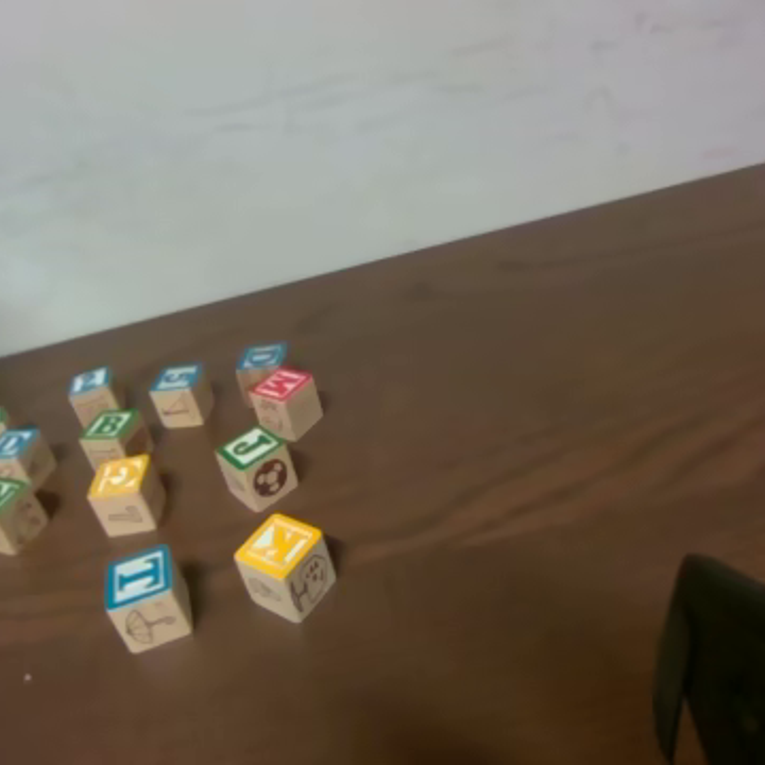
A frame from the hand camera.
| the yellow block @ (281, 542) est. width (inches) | 1 |
